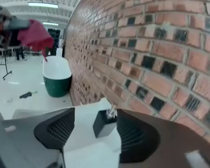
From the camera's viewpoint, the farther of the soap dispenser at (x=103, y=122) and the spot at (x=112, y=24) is the spot at (x=112, y=24).
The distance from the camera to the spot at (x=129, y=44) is 30 cm.
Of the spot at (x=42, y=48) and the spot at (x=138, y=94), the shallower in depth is the spot at (x=42, y=48).
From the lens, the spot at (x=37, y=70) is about 190 cm away.
